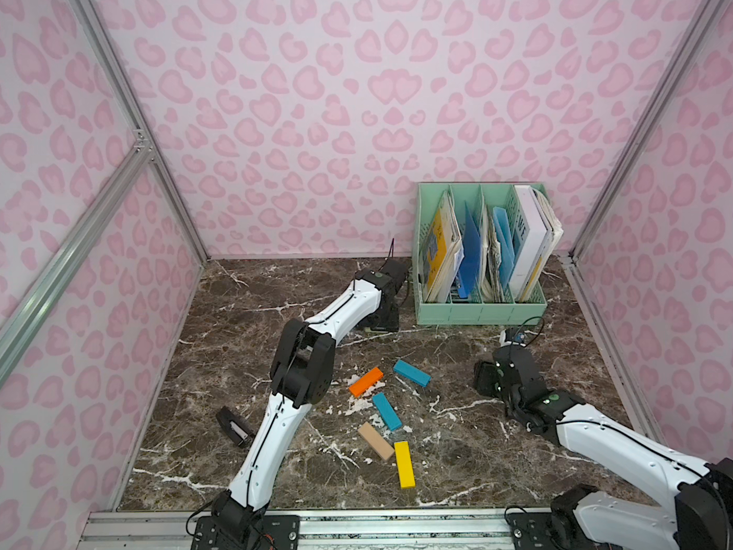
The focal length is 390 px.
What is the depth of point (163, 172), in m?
1.007
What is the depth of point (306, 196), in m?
1.107
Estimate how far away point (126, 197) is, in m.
0.946
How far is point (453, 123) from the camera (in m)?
0.952
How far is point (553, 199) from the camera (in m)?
1.118
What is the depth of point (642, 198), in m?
0.988
